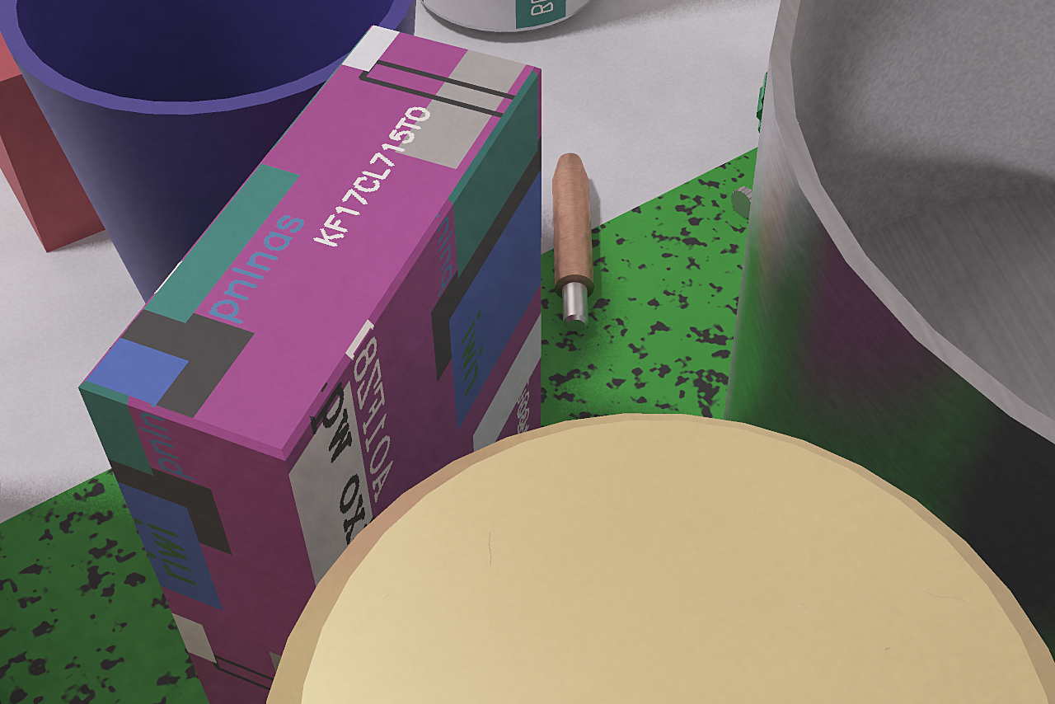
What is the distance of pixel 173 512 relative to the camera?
17.7cm

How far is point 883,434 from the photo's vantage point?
182 millimetres

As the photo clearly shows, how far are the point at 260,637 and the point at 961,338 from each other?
16.5 cm

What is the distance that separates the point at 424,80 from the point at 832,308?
0.223 ft

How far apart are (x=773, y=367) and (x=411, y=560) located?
0.098m

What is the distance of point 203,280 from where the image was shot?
0.172 m

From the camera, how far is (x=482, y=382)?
221 mm

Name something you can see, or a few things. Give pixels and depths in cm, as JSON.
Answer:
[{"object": "box", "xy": [330, 342], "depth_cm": 16.5}]

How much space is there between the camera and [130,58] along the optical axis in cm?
26.2

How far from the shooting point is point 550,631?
0.404 feet

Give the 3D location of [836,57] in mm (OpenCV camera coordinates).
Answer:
(57, -55, 250)

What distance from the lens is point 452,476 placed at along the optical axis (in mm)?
135

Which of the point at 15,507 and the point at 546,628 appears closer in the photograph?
the point at 546,628

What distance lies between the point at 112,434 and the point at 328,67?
2.95 inches

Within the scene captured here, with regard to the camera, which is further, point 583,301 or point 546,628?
point 583,301

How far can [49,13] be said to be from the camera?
0.783ft

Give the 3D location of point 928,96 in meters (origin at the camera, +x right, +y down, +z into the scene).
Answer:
(0.084, -0.054, 0.282)
